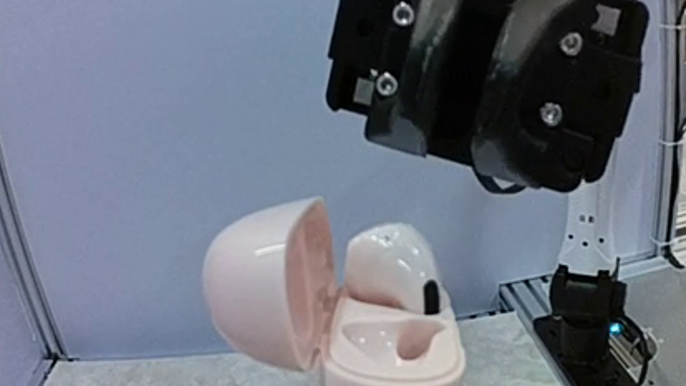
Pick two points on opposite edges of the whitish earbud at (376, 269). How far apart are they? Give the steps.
True size ≈ 1.5 cm
Edges: (345, 269), (434, 269)
Apparent size = 434 - 345 = 89 px
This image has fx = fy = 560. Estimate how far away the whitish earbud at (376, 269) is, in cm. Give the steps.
Depth = focal length × true size / apparent size = 560 × 1.5 / 89 = 9.4 cm
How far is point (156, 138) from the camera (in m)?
0.738
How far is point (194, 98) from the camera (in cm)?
73.2
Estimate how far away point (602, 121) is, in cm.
16.9
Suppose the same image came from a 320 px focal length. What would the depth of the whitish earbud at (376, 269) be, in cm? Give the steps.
Depth = focal length × true size / apparent size = 320 × 1.5 / 89 = 5.4 cm
